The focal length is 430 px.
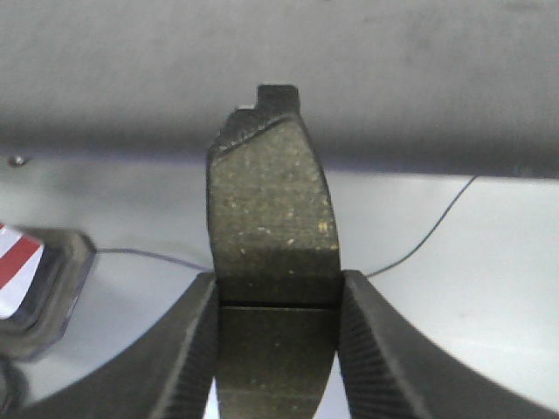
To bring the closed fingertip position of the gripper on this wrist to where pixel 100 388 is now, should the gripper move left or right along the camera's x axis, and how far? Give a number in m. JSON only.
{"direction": "left", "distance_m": 0.027}

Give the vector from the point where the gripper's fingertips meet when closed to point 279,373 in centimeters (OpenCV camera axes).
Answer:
(0.0, 2.4, 1.0)

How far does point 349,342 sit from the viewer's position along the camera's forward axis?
10.6cm

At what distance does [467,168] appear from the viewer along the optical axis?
449 mm

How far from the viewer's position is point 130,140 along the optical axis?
49.1 cm

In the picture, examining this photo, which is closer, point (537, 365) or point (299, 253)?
point (299, 253)

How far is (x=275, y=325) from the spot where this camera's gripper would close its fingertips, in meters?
0.007

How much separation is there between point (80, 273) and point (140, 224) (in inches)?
7.23

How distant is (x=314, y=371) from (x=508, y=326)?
1.017m

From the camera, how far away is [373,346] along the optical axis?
0.090m

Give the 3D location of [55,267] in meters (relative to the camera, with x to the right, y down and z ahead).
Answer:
(-0.509, 0.165, 0.992)

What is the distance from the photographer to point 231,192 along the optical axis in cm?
11.5

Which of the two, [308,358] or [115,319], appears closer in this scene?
[308,358]

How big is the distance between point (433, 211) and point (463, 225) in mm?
79

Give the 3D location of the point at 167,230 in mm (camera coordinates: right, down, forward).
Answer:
(-290, 90, 1122)

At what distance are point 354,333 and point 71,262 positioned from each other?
1.054 metres

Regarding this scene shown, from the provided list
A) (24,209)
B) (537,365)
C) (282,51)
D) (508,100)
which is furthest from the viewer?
(24,209)

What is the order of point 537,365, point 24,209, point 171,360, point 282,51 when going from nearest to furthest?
point 171,360, point 282,51, point 537,365, point 24,209

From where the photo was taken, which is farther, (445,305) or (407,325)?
(445,305)

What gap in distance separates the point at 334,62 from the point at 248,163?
0.429 metres

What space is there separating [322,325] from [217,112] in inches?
15.63

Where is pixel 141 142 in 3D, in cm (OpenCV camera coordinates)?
(-15.6, -6.0, 49.0)

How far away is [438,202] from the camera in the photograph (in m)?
1.134

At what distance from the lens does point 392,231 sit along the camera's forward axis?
3.626ft

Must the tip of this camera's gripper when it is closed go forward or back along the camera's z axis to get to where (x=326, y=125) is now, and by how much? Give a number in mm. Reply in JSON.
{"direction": "forward", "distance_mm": 345}

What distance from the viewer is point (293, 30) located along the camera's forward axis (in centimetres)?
54.8

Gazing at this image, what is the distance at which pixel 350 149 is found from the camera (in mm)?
462
